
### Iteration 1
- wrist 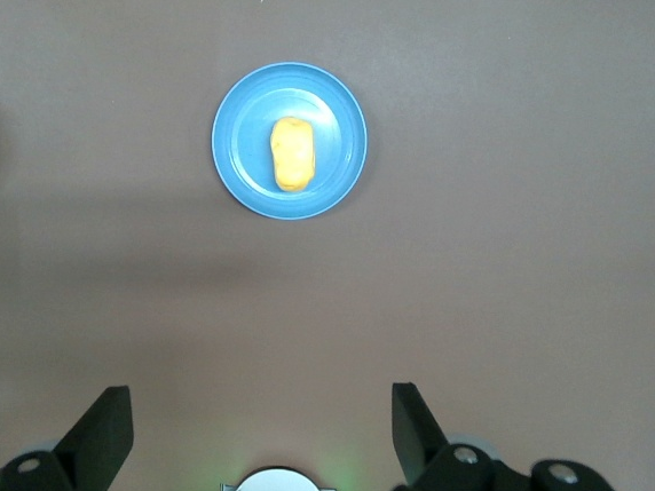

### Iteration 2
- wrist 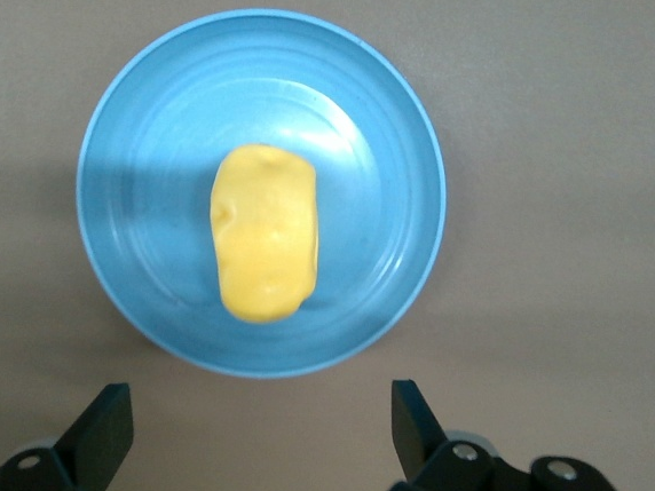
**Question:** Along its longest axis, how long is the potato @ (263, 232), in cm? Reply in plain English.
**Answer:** 8.8 centimeters, roughly.

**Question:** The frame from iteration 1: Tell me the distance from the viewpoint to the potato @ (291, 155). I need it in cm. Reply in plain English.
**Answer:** Approximately 53.7 centimeters.

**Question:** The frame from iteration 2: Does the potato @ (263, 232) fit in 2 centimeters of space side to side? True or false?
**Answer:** false

